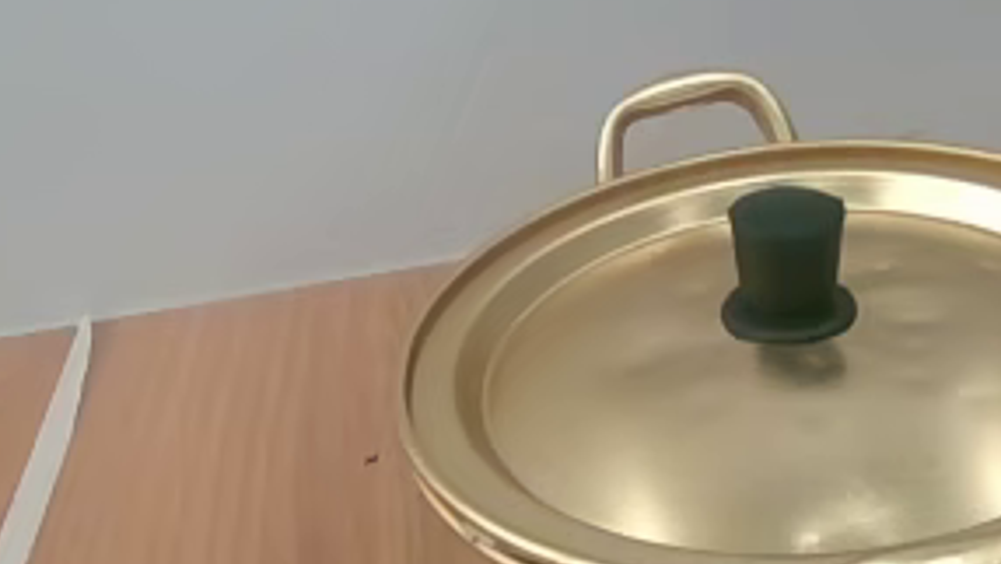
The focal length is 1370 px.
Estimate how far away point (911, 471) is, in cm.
24.2
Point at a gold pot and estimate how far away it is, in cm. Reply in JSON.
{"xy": [827, 471], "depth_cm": 24.5}
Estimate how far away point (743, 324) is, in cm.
27.9
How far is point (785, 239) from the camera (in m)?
0.266
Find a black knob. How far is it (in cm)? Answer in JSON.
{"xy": [792, 260], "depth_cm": 26.8}
